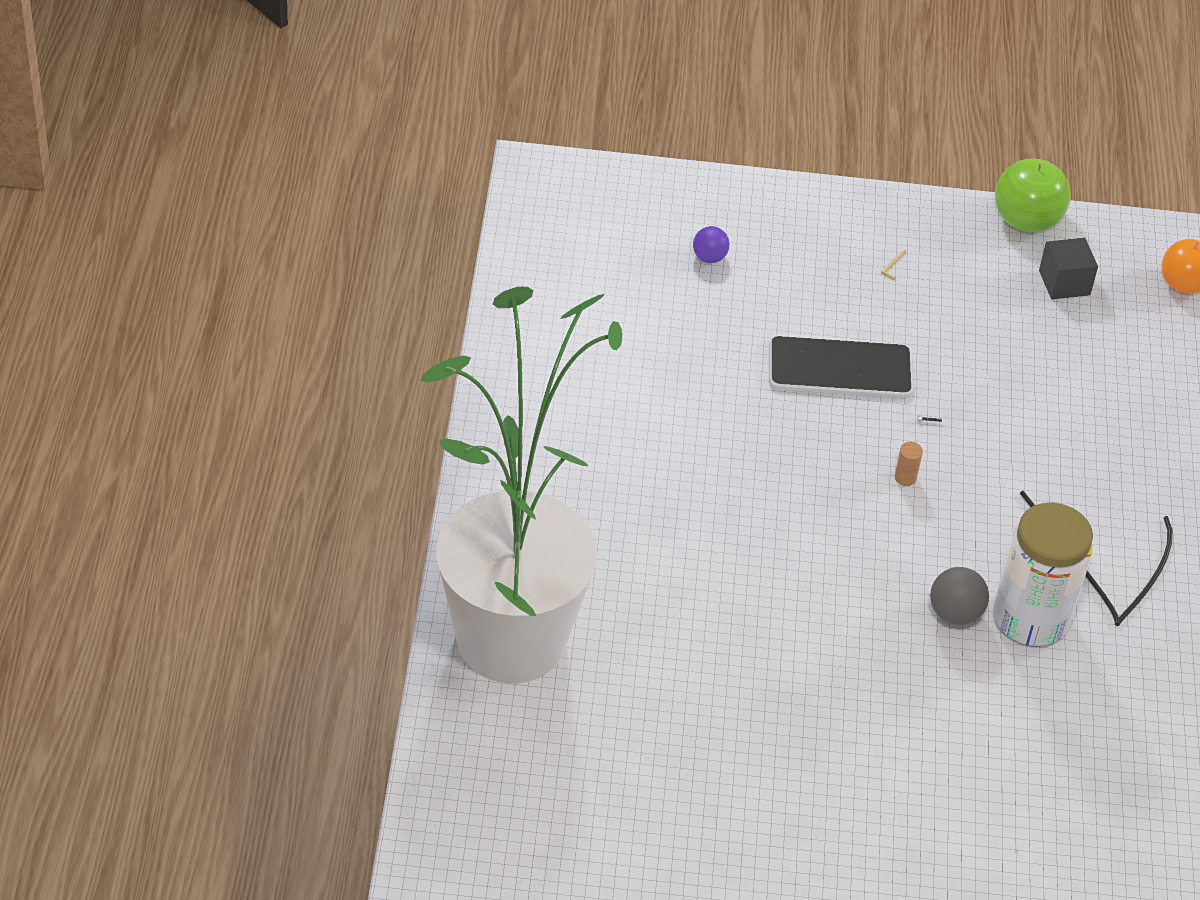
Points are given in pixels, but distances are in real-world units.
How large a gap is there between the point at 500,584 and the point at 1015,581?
52.9 centimetres

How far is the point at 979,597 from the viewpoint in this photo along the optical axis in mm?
2672

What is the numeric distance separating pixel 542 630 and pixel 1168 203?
74.07 inches

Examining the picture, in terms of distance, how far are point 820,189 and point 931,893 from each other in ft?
2.99

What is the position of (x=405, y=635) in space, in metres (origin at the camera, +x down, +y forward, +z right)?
(0.234, 3.512, -0.245)

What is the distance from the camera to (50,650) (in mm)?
3464

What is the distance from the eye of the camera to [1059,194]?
3027 millimetres

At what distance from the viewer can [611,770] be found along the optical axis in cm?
257.2

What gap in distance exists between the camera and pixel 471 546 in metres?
2.56

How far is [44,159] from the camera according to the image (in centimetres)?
396.9

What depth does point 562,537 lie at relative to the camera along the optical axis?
2.58 meters

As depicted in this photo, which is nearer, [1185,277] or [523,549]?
[523,549]

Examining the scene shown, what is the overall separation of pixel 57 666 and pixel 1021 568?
1.36 m

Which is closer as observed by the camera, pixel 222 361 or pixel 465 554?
pixel 465 554

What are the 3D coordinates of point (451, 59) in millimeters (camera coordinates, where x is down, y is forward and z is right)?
(-593, 4235, -226)

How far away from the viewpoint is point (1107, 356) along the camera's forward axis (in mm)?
2958

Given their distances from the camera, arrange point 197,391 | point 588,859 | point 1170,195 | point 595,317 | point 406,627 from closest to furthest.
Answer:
point 588,859 < point 595,317 < point 406,627 < point 197,391 < point 1170,195

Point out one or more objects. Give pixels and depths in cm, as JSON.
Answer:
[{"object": "block", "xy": [1068, 268], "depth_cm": 297.8}, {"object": "ball", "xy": [959, 596], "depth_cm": 266.7}]
